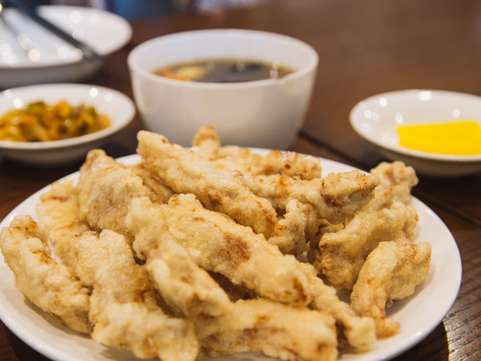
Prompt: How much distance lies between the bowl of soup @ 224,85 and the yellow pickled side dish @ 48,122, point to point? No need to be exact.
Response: 0.13 m

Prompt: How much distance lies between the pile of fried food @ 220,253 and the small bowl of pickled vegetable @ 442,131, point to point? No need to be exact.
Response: 0.21 m

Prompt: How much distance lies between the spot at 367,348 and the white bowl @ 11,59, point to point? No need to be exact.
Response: 0.45 m

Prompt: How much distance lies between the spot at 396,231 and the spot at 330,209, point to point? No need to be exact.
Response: 0.03 m

